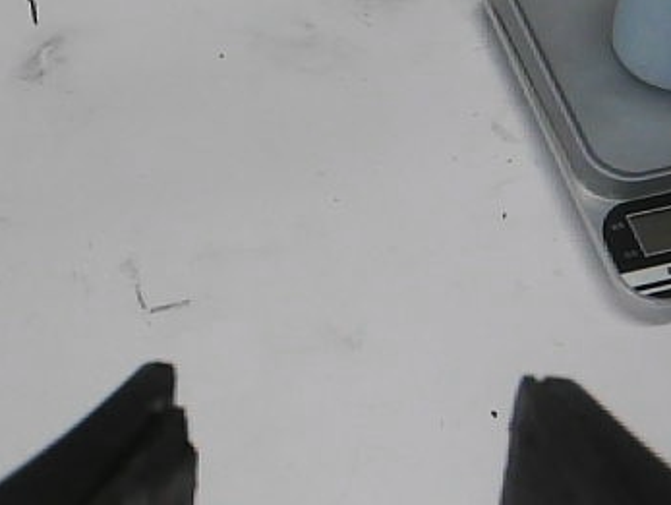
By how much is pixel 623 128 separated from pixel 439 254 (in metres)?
0.10

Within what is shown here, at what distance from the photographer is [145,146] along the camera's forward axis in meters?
0.45

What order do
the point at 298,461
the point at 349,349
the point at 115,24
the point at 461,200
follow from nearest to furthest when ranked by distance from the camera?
the point at 298,461, the point at 349,349, the point at 461,200, the point at 115,24

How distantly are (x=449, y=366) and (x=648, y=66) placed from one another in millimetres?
160

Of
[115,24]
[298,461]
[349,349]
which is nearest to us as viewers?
[298,461]

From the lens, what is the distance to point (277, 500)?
1.210 ft

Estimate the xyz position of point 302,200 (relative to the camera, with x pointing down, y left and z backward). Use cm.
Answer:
(-2.4, 1.5, -43.7)

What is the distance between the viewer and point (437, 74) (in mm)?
476

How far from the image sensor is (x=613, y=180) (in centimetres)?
40.7

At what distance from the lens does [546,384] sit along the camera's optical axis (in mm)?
114

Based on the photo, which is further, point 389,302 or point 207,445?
point 389,302

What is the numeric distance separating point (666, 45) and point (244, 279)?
0.679 ft

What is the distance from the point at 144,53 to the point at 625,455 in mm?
418

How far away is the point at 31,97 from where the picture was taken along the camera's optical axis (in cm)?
45.9

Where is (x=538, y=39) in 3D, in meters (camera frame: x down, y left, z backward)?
(-0.100, -0.096, -0.441)

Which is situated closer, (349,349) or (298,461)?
(298,461)

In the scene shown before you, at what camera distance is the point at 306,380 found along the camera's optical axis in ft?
1.29

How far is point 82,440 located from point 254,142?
14.19 inches

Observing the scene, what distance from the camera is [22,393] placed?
0.39 m

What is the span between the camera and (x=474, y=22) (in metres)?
0.49

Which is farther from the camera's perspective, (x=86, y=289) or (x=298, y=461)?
(x=86, y=289)

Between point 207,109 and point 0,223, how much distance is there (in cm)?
10.8

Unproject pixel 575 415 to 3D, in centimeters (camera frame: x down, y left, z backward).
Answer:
(1.8, -2.6, -10.4)
